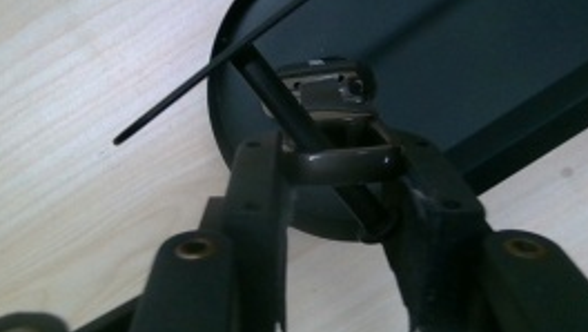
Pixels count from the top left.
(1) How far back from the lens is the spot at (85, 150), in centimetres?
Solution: Approx. 26.4 cm
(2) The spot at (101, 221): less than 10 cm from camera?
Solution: No
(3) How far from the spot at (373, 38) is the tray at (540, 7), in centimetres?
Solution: Approx. 8.9 cm
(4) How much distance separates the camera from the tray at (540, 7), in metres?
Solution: Approx. 0.251 m
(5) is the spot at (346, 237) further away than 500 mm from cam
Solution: No
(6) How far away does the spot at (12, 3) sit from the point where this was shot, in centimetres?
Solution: Approx. 24.5 cm
